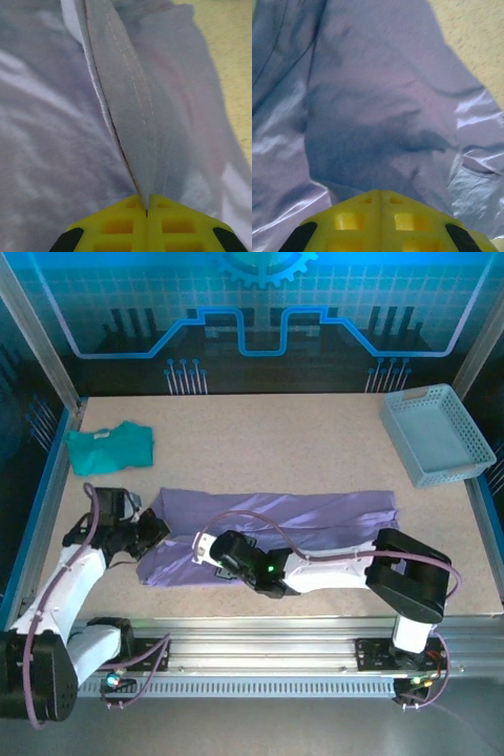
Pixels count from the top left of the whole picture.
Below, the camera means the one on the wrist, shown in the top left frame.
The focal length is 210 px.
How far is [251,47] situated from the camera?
1.095 feet

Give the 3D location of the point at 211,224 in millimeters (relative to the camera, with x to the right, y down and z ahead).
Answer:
(27, 31, 63)

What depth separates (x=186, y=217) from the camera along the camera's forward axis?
0.07 meters

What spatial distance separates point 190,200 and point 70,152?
110mm

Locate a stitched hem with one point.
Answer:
(133, 104)

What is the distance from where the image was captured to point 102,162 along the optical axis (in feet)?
0.54

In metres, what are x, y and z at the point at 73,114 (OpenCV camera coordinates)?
(-0.041, -0.009, 0.168)

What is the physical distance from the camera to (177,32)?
257mm

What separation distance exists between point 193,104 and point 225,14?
0.21m

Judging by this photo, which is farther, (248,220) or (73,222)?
(248,220)

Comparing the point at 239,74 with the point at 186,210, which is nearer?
the point at 186,210

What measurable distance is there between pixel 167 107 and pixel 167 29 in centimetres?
10.8

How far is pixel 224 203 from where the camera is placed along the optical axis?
0.20 metres

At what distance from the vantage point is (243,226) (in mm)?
204

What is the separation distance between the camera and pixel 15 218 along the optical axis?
13.2cm

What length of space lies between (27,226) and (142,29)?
0.692 feet

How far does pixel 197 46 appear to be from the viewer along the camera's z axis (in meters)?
0.27
